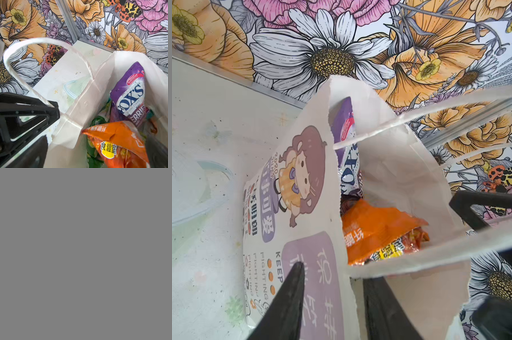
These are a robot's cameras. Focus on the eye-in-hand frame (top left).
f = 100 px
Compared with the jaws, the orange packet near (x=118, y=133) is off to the right.
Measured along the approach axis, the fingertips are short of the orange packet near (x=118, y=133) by 46 millimeters.
